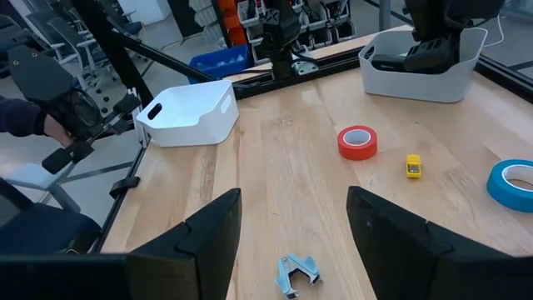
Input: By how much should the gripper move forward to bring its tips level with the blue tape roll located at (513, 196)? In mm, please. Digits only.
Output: 171
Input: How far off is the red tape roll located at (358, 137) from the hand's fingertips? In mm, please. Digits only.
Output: 366
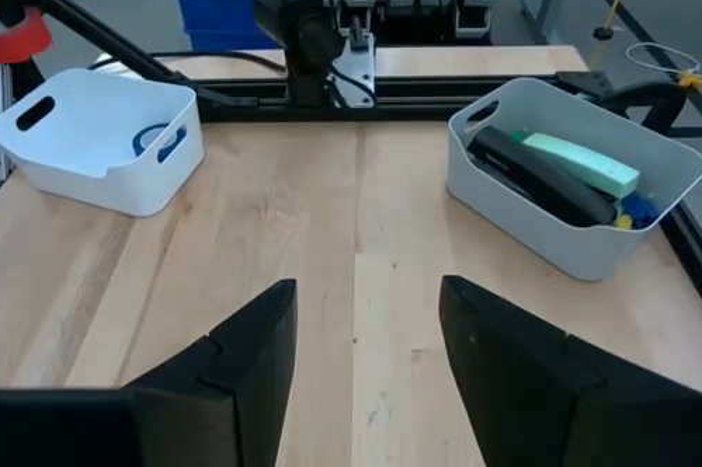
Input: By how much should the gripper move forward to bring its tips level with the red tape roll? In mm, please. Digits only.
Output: 326
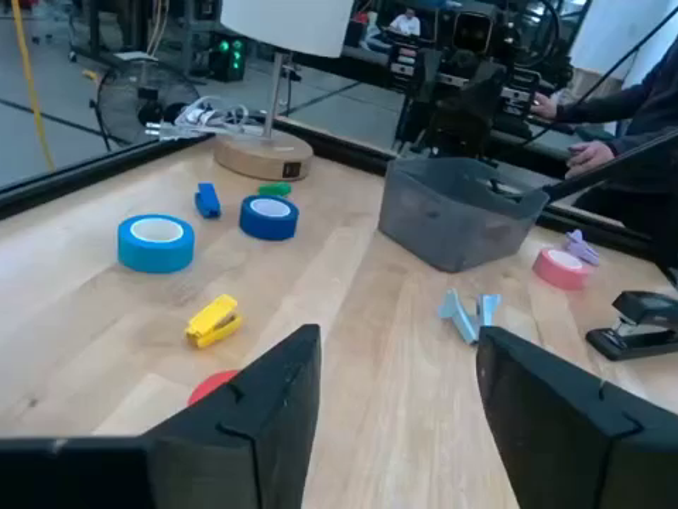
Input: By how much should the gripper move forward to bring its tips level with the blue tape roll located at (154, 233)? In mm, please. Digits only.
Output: 283
